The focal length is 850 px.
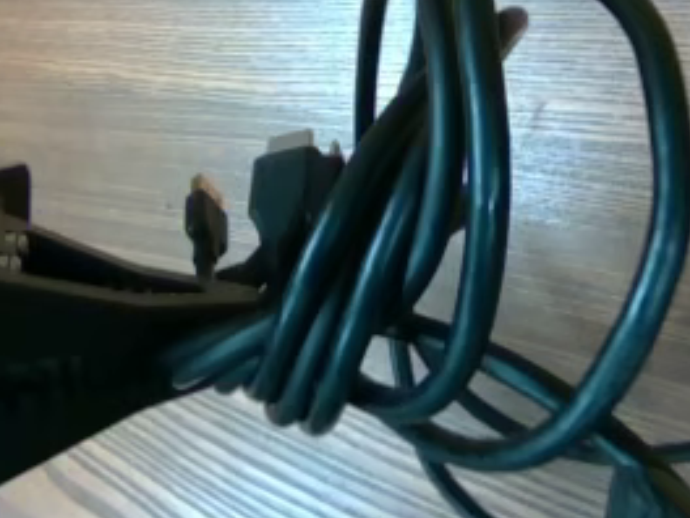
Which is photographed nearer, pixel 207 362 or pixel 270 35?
pixel 207 362

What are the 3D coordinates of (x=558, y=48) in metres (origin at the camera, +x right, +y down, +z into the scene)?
(0.081, -0.081, 0.324)

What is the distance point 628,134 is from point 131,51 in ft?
0.936

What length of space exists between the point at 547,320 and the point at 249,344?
6.67 inches

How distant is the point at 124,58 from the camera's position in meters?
0.475

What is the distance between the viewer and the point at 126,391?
191mm

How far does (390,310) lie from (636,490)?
0.069 meters

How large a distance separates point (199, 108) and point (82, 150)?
0.332 ft

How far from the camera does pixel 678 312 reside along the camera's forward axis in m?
0.300

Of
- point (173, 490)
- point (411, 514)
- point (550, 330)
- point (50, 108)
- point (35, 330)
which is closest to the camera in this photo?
point (35, 330)

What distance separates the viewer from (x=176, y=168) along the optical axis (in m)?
0.449

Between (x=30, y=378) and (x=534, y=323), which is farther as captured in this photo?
(x=534, y=323)

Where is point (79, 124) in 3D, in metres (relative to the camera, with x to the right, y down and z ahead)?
(-0.160, -0.081, 0.498)

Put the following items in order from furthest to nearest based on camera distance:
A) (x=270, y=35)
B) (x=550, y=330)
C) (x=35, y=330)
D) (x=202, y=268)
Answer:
(x=270, y=35), (x=550, y=330), (x=202, y=268), (x=35, y=330)

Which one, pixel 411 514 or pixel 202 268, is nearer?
pixel 202 268

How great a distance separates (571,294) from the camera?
1.057 feet

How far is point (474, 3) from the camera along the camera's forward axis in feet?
0.440

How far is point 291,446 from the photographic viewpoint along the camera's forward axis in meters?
0.404

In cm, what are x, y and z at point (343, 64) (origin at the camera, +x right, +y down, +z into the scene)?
(-0.1, -8.9, 38.2)

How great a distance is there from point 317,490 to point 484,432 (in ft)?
0.306

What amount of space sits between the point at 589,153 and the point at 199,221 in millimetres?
150

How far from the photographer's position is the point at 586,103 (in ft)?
1.041

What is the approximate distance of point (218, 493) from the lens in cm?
43.3
